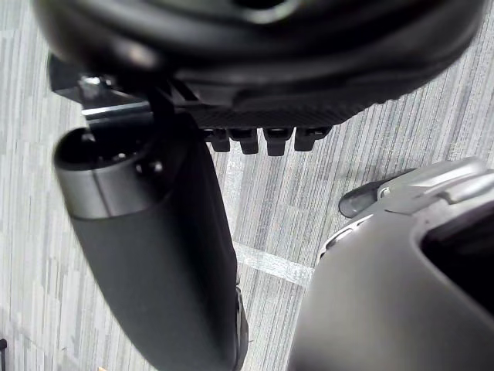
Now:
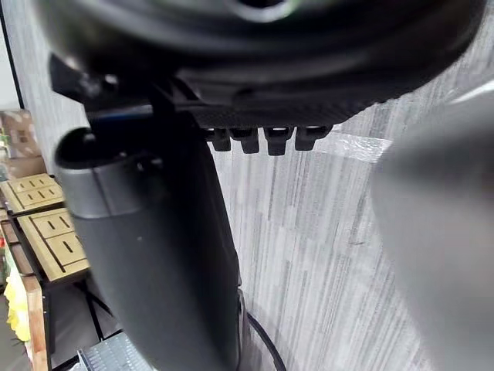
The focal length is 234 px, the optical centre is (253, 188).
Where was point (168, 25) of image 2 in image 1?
on the gripper
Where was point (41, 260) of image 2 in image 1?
out of view
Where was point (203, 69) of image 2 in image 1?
on the gripper
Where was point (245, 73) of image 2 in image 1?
on the gripper
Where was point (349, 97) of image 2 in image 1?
on the gripper
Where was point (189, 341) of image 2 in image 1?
on the gripper
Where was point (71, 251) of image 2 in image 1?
out of view
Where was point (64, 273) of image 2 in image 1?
out of view
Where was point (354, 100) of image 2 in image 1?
on the gripper
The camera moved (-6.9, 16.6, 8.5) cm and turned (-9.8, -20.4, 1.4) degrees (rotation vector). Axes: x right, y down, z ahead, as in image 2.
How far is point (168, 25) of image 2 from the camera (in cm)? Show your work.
Match in image 1: it moves with the camera, so can't triangulate
Depth ~ 4.2 cm
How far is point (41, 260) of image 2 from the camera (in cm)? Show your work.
Match in image 1: out of view, so can't triangulate
Depth ~ 138.0 cm
